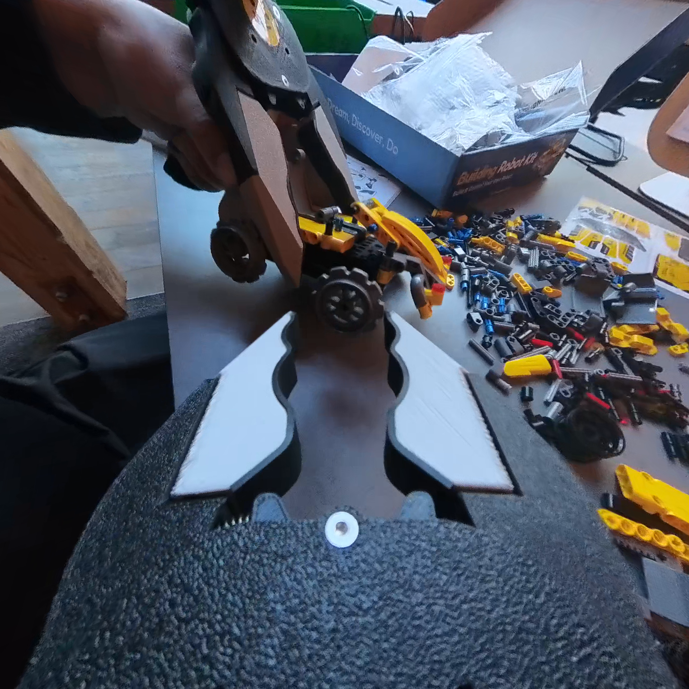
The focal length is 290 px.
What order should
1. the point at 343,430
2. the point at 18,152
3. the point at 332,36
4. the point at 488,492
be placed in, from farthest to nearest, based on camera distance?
the point at 18,152, the point at 332,36, the point at 343,430, the point at 488,492

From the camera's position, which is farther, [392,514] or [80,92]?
[80,92]

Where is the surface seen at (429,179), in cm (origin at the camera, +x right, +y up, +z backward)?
(9.2, 17.9, -31.4)

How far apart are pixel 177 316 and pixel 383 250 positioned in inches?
6.34

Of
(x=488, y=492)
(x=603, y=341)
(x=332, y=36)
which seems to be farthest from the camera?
(x=332, y=36)

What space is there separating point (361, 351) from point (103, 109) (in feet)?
0.781

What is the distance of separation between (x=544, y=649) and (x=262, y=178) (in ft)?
0.617

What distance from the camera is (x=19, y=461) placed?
0.173 m

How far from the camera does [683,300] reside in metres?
0.279

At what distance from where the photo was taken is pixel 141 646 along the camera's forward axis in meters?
0.039

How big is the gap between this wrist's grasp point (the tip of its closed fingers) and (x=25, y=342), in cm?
130.7

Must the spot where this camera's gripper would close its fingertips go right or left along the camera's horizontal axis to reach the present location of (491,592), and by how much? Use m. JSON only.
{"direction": "right", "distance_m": 0.023}

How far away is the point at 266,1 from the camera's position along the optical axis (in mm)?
167

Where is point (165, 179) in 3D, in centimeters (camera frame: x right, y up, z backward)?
(-20.1, 18.5, -32.4)

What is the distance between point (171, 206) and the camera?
0.978 ft

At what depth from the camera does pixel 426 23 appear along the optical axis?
467 mm

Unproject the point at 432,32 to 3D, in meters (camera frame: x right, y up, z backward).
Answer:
(0.147, 0.520, -0.482)

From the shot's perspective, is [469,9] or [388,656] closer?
[388,656]

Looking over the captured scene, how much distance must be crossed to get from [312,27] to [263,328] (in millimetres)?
525

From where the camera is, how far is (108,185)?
4.868ft

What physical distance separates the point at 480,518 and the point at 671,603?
172 mm

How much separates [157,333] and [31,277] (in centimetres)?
86.3

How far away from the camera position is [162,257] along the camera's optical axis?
25.6 cm

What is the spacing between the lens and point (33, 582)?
0.464 feet

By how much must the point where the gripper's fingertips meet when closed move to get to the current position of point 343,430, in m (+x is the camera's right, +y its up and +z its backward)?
(0.000, -0.068, -0.029)

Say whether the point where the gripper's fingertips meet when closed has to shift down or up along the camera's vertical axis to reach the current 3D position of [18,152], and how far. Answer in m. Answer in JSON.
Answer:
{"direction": "up", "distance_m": 0.454}

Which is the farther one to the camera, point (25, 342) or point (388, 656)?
point (25, 342)
